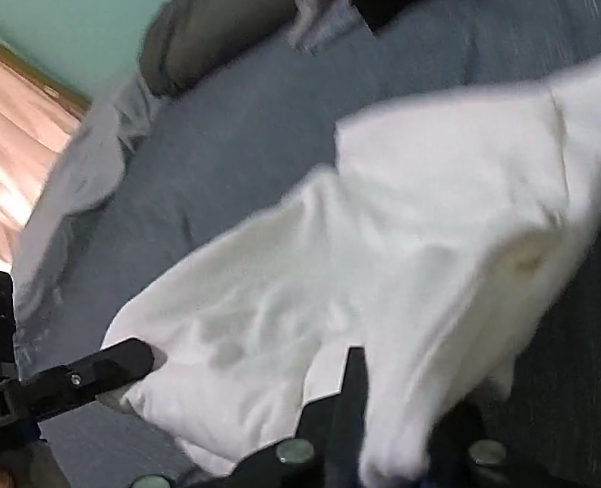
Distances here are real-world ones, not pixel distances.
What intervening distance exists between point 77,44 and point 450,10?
167.6 cm

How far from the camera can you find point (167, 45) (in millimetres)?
1082

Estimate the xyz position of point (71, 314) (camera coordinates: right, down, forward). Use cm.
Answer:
(-50.3, 15.0, 92.1)

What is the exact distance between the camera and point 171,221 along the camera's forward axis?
734mm

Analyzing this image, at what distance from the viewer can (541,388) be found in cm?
21.0

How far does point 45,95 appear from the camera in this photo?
180.4 centimetres

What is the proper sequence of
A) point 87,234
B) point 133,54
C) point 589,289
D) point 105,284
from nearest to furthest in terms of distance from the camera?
point 589,289 → point 105,284 → point 87,234 → point 133,54

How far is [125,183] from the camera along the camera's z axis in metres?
1.147

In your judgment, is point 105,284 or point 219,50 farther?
point 219,50

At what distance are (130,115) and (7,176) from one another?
3.187 ft

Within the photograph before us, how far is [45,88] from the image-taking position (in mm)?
1795

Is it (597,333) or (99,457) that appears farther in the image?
(99,457)

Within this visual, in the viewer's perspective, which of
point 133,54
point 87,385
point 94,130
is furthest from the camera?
point 133,54

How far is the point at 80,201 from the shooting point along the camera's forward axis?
124.4 cm

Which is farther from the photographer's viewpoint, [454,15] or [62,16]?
[62,16]

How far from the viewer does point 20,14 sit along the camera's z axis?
1.546 m

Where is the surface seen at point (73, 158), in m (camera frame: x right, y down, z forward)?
(-0.797, -0.285, 1.467)

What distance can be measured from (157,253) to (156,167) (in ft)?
1.176

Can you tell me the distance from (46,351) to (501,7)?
43.25 inches

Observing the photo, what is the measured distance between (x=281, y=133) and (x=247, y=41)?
1.499 feet

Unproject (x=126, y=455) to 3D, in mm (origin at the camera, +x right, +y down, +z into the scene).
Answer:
(-211, 240, 475)

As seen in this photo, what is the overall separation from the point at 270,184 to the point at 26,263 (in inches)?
37.85

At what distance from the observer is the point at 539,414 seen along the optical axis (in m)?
0.204
